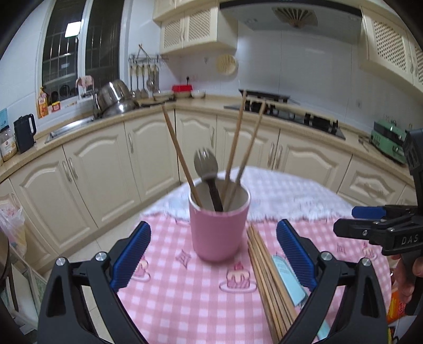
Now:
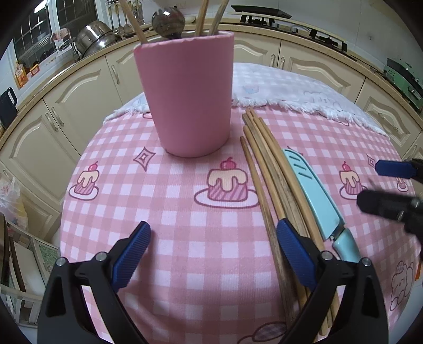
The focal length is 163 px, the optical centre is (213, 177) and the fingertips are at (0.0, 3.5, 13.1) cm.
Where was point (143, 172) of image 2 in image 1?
[184, 269]
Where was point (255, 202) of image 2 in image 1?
[254, 288]
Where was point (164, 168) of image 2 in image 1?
[199, 268]
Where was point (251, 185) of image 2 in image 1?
[252, 278]
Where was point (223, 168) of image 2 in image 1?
[235, 269]
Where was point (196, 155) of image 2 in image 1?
[219, 260]
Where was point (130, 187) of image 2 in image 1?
[177, 277]
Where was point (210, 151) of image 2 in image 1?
[227, 258]
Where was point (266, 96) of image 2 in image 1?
[265, 210]
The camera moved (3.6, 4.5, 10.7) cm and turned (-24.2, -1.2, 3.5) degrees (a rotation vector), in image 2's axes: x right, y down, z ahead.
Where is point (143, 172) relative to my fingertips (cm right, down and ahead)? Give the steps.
Match in image 1: (184, 269)
Lens distortion: large, but it mostly cancels out here
Without the rotation = (184, 269) rotated by (24.2, 1.2, -3.5) degrees = (194, 193)
Parallax in x = 194 - 143 = 51 px
Pixels from centre = 194 - 213 = -19 px
Depth = (focal length * move right - pixels from centre * move ahead) / parallax = (163 * 3.6 - (-19) * 10.7) / 51 = (586.8 - (-203.3)) / 51 = 790.1 / 51 = 15.5 cm
Right of the camera ≈ -7.1 cm
Down from the camera ≈ -0.4 cm
Offset = (right, down, depth) - fingertips = (-7.1, -0.4, 15.5) - (0.0, 3.5, 13.1) = (-7.1, -3.9, 2.4) cm
Would closing now pinch that exact spot? no
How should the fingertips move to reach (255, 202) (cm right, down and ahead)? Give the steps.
Match in image 1: (254, 288)
Lens distortion: too large to triangulate
Depth by eye ≈ 13.0 cm
Right of the camera ≈ 3.5 cm
Down from the camera ≈ 2.1 cm
Offset = (right, down, depth) - fingertips = (3.5, 2.1, 13.0) - (0.0, 3.5, 13.1) = (3.5, -1.4, -0.1) cm
Would closing now pinch that exact spot? maybe
